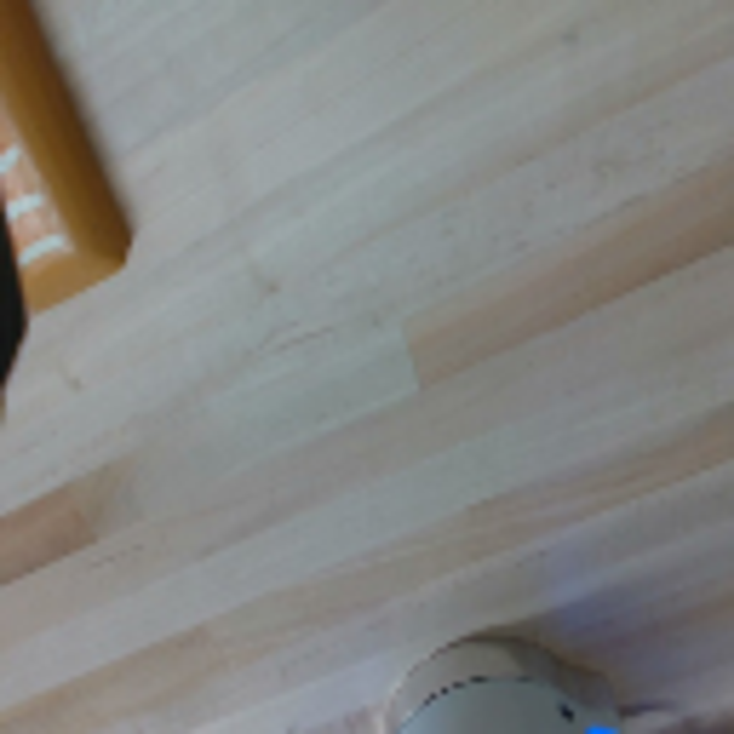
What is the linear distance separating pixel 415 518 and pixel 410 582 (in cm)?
3.9

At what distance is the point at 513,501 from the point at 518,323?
0.090 meters

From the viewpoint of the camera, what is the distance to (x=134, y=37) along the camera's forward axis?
291 millimetres

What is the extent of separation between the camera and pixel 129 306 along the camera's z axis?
344 millimetres

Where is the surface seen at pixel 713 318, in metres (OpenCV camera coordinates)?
(0.170, -0.017, 0.351)

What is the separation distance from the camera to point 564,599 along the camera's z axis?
0.438 meters

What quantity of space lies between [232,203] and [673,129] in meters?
0.195

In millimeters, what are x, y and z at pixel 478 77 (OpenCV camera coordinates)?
(46, -90, 298)

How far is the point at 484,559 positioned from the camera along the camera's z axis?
422 mm

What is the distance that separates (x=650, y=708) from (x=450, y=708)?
5.94 inches

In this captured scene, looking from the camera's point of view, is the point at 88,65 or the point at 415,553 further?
the point at 415,553

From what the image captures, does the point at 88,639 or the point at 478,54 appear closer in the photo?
the point at 478,54

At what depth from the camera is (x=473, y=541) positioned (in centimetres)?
41.6

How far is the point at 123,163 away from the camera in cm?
31.3

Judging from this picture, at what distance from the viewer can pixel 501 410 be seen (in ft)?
1.229

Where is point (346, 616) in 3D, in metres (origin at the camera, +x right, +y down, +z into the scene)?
(-0.013, 0.117, 0.442)

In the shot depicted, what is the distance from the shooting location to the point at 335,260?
33.5 cm

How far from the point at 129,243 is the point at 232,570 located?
0.547ft

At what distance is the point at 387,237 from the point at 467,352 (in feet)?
0.210

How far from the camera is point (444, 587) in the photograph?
432 mm

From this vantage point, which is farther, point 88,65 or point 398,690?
point 398,690
